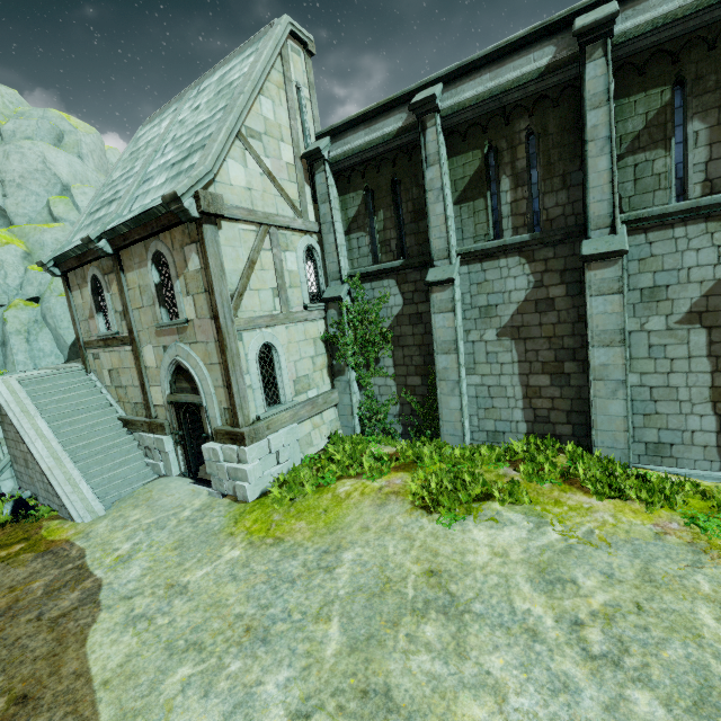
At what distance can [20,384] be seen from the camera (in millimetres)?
11898

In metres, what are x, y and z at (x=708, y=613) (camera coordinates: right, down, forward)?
(4.26, 3.10, 4.41)

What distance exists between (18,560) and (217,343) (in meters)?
6.51

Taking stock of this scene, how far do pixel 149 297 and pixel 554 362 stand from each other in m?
11.2

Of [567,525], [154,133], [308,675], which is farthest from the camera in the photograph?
[154,133]

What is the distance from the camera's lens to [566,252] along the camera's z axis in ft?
28.7

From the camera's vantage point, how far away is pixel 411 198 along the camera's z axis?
10555 millimetres

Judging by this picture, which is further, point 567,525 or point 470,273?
point 470,273

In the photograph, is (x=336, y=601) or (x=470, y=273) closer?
(x=336, y=601)

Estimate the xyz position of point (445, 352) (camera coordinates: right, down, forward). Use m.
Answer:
(2.38, -0.24, 10.07)

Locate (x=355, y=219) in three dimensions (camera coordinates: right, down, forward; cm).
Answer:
(-16, -457, 1166)

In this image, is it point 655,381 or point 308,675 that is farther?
point 655,381

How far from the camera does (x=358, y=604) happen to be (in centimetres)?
566

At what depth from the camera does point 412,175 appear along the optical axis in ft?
34.2

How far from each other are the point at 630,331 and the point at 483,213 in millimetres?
4555

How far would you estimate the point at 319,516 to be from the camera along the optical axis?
26.5 ft

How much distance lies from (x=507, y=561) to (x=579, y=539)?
1280mm

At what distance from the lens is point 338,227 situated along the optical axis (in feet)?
38.7

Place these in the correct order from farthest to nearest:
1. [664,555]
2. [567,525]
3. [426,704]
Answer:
1. [567,525]
2. [664,555]
3. [426,704]

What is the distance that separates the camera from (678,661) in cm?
400

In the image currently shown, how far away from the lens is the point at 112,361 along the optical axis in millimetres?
12414

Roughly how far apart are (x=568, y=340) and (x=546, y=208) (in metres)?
3.27

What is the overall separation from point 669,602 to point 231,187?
1149 centimetres
